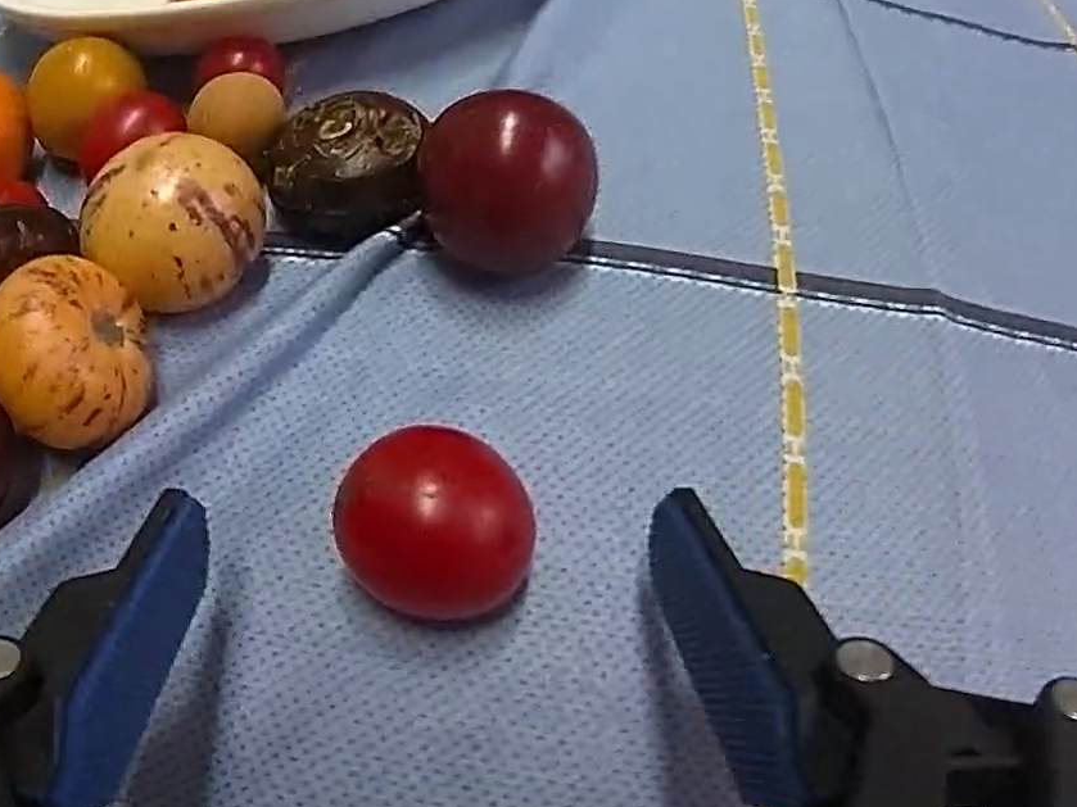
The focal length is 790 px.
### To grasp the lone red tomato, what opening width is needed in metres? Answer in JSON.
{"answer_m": 0.032}

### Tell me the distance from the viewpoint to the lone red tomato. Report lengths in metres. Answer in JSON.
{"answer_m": 0.116}

